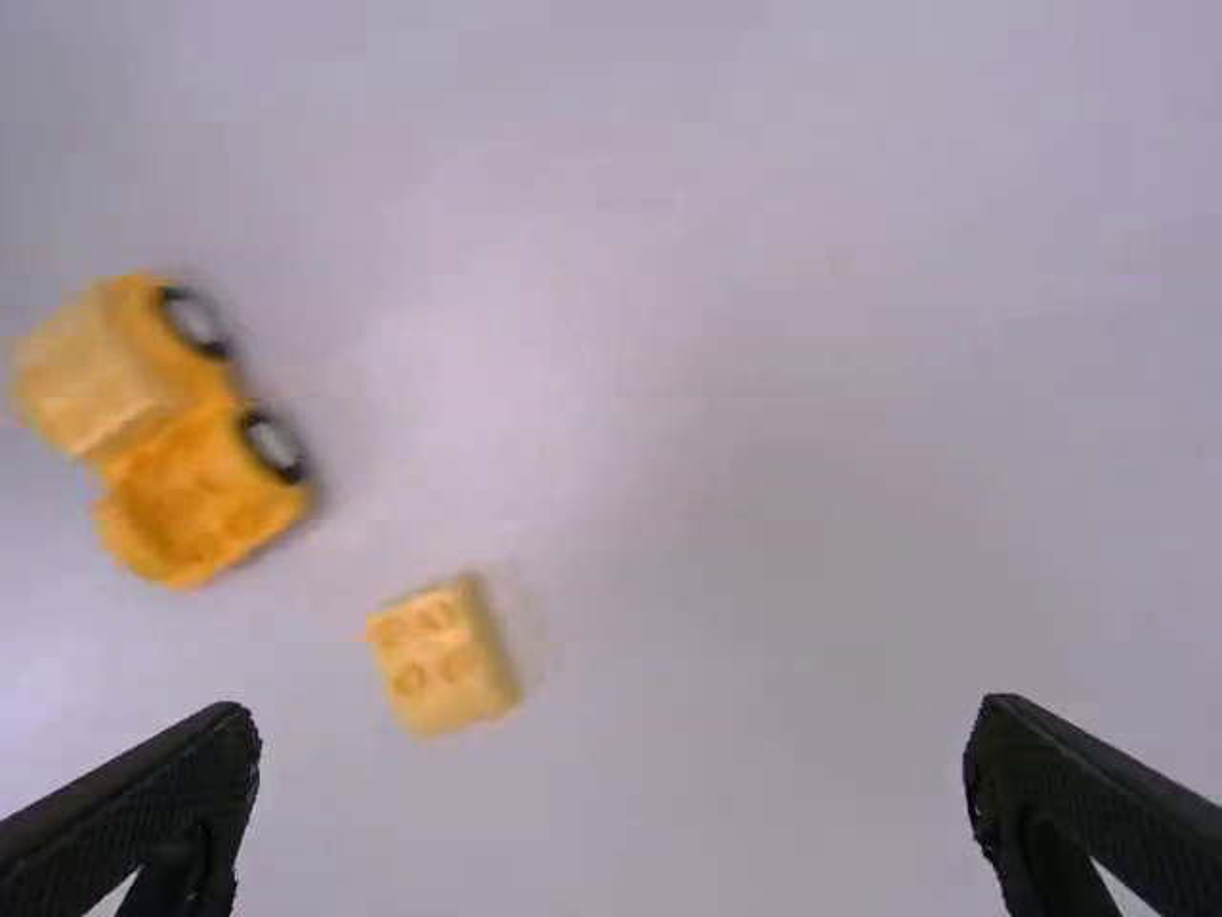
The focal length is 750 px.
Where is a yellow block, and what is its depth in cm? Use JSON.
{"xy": [434, 640], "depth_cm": 23.3}
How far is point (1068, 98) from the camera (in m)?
0.230
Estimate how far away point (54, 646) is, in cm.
26.3
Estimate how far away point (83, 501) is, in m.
0.259
